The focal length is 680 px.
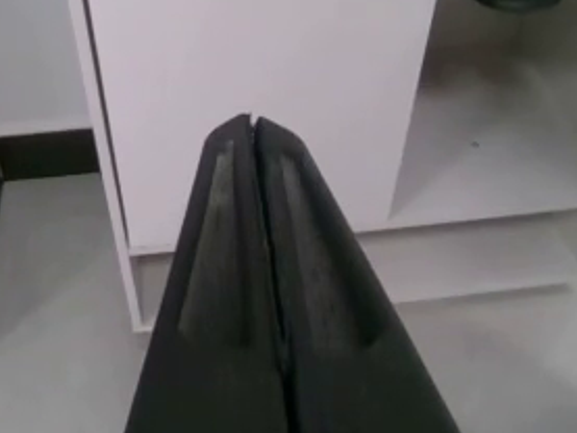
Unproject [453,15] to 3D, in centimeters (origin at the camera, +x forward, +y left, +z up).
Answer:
(75.7, -17.8, 22.0)

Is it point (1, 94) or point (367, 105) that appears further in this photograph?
point (1, 94)

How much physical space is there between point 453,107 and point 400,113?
0.684 feet

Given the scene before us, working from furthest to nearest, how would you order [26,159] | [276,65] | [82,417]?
[26,159], [82,417], [276,65]

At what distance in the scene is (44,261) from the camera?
731 millimetres

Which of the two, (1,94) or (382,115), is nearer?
(382,115)

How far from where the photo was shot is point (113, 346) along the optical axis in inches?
26.12

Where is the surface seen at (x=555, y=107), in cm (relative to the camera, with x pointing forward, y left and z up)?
(71.8, -26.6, 11.2)

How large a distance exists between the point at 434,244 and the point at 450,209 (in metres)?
0.11

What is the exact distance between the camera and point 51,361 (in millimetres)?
647

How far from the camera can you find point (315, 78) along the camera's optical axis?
1.591ft

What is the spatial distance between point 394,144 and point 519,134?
0.20 metres

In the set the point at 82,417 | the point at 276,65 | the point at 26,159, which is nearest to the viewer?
the point at 276,65

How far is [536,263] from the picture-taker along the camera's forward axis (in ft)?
2.37

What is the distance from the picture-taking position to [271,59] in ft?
1.53

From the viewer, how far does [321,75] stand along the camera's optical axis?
48.4cm

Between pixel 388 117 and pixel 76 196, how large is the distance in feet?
1.43

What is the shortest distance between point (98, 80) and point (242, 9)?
0.362 feet

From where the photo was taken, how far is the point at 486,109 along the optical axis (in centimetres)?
71.4

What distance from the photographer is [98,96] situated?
458 millimetres

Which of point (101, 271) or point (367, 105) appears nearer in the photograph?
point (367, 105)

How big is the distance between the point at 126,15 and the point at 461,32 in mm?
465

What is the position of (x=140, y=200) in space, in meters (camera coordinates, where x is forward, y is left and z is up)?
(0.536, 0.119, 0.012)
